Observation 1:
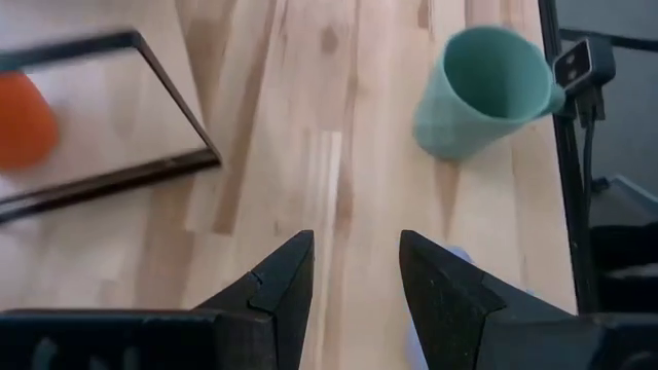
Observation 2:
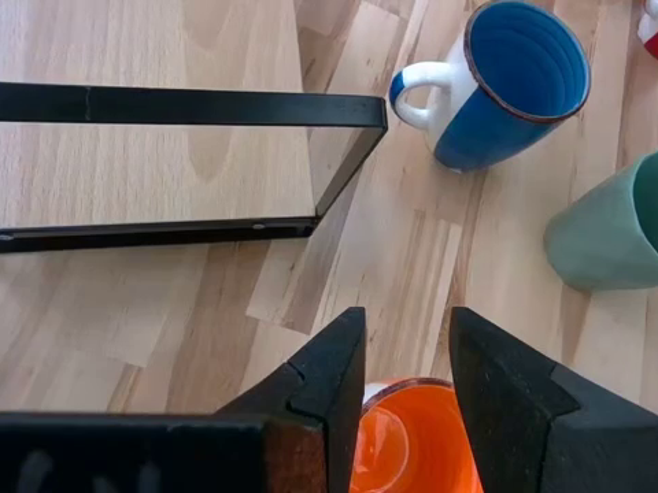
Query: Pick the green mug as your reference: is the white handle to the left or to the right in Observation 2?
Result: left
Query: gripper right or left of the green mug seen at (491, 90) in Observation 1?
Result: left
